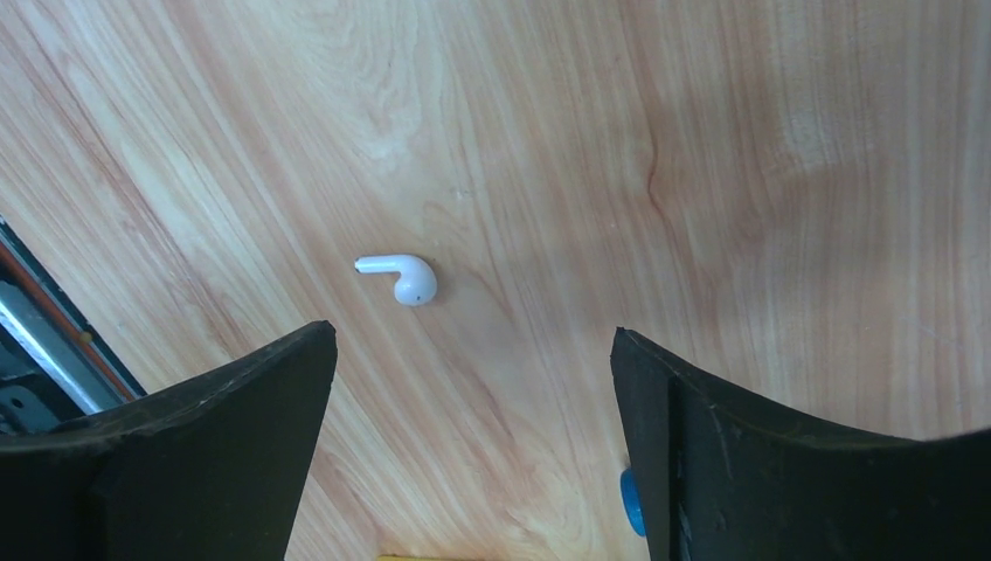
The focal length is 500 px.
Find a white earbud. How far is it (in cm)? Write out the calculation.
Pixel: (417, 279)
Endpoints: (376, 256), (433, 297)
Size in the image = √((433 - 376)² + (297 - 256)²) = 70 px
True size ≈ 2.6 cm
Depth = focal length × true size / size in the image = 500 × 2.6 / 70 = 18.6 cm
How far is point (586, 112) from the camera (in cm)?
15.4
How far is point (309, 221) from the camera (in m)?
0.185
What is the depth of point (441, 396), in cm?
21.7
